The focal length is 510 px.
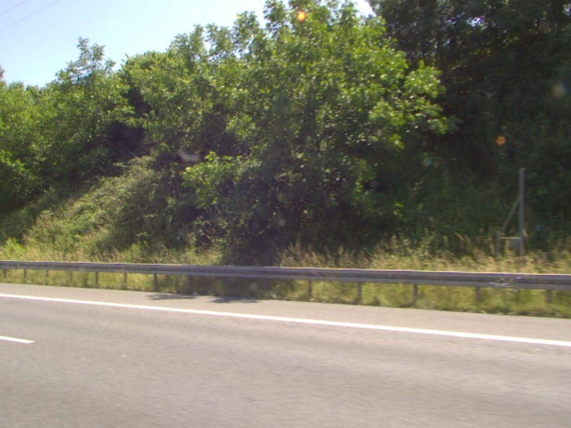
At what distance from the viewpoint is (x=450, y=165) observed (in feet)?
64.4

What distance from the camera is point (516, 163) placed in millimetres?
18682

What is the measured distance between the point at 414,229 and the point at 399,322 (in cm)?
747

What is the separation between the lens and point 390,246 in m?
16.6

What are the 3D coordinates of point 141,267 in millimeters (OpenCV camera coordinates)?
(-4613, 1643, 15785)

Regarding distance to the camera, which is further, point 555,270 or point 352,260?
point 352,260

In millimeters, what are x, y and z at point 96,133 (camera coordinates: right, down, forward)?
(-10880, -4454, 28308)

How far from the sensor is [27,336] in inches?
302

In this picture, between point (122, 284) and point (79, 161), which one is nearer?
point (122, 284)

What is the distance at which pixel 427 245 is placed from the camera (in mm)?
14715

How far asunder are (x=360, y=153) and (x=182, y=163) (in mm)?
9822

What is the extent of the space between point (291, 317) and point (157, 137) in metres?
18.0

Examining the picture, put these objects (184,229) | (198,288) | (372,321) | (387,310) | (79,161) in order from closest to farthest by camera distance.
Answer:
(372,321) < (387,310) < (198,288) < (184,229) < (79,161)

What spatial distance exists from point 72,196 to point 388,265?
19.8m

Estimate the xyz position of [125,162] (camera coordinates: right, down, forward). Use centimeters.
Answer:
(-900, -278, 2783)

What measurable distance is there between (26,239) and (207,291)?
14.3 metres

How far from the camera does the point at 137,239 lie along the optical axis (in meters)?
20.3

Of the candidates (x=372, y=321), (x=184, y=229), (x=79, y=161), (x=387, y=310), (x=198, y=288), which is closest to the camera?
(x=372, y=321)

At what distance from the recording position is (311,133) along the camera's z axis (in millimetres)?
16581

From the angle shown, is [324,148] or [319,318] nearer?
[319,318]

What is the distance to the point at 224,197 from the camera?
17.1 metres

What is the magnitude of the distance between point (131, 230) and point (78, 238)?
2.42 meters

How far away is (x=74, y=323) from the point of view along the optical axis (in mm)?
8960
